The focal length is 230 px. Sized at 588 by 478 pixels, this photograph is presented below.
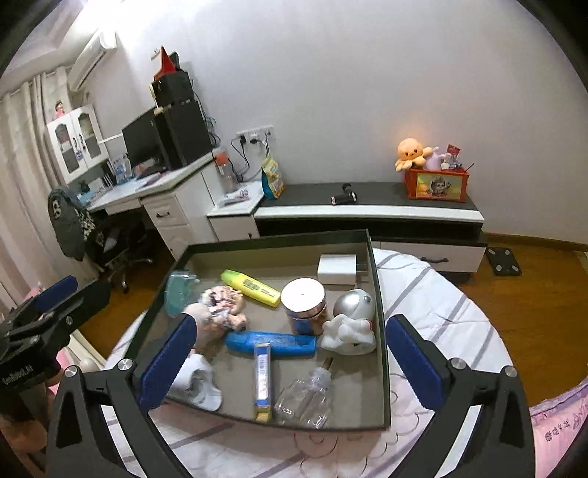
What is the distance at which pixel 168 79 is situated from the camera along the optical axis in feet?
2.691

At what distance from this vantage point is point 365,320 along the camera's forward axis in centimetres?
19.0

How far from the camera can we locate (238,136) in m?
1.236

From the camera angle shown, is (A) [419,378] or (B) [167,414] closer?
(A) [419,378]

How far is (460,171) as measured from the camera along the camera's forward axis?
32.17 inches

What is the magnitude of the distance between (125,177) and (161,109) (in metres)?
1.133

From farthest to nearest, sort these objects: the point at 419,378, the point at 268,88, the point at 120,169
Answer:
1. the point at 120,169
2. the point at 268,88
3. the point at 419,378

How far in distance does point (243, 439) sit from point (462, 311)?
277 millimetres

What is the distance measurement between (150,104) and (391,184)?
1.762 metres

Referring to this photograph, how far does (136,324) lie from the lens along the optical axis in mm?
301

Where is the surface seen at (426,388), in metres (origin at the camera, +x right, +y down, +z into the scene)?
(0.051, 0.050, 0.062)

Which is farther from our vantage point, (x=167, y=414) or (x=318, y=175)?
(x=318, y=175)

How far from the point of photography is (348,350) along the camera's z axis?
0.632ft

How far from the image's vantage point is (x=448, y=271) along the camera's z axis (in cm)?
97.3

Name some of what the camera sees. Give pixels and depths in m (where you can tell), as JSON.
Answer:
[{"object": "silver astronaut", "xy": [351, 324], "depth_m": 0.186}, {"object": "slim blue box", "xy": [262, 375], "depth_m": 0.188}, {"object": "blue marker", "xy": [270, 342], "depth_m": 0.227}, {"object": "white charger", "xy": [337, 268], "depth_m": 0.280}, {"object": "tray", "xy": [382, 353], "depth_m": 0.164}, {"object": "clear bottle", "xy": [305, 399]}]

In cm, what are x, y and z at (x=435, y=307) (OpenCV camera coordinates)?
(17.2, 6.5, 22.3)

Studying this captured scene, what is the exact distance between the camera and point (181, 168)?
42.71 inches

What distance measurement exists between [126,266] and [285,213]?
1.685 metres
